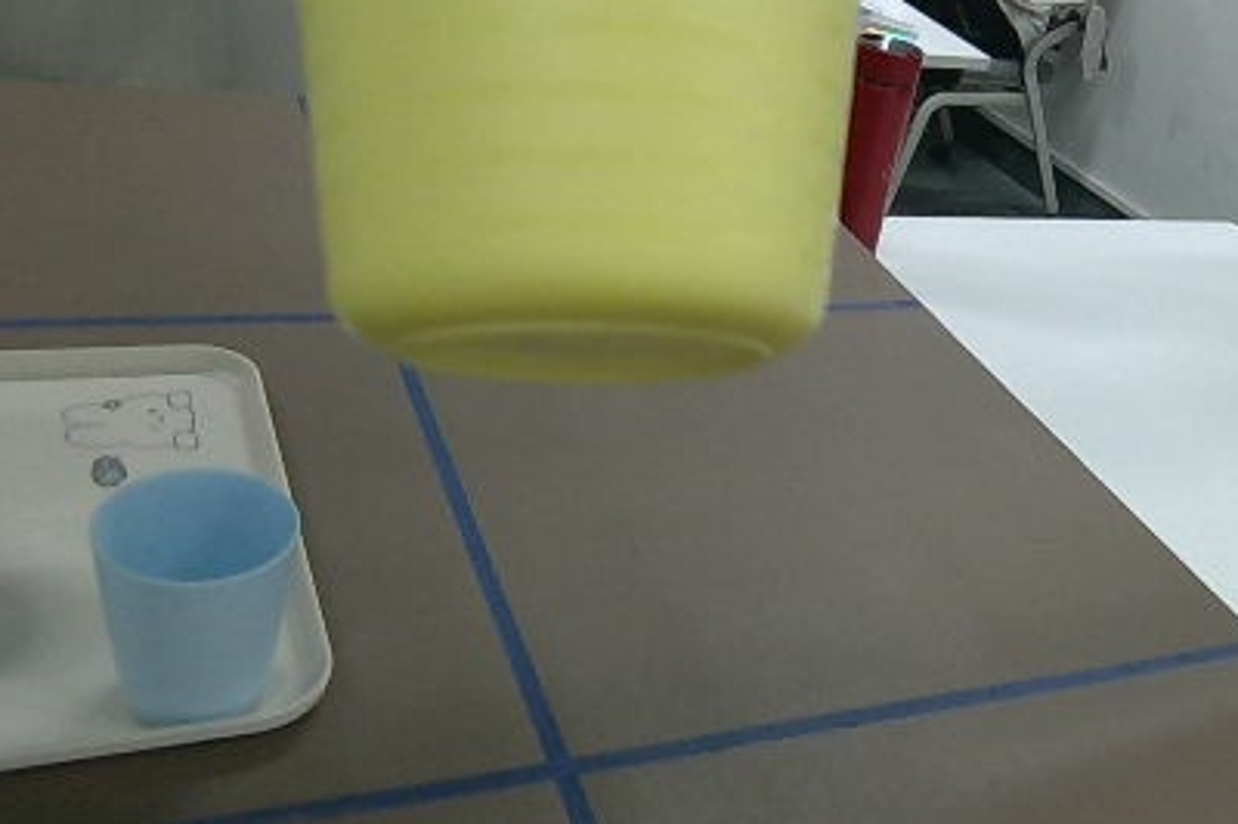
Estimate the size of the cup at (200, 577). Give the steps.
Actual span: about 9.8 cm
Opposite edges: (188, 473), (218, 716)
Apparent span = sqrt((218 - 188)^2 + (716 - 473)^2) = 245 px
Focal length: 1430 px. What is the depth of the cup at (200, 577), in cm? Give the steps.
Depth = focal length * actual span / apparent span = 1430 * 9.8 / 245 = 57.2 cm
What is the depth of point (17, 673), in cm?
58.5
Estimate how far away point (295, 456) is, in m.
0.76
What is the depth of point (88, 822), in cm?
52.9
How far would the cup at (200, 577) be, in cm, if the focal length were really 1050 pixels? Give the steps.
Depth = focal length * actual span / apparent span = 1050 * 9.8 / 245 = 42.0 cm
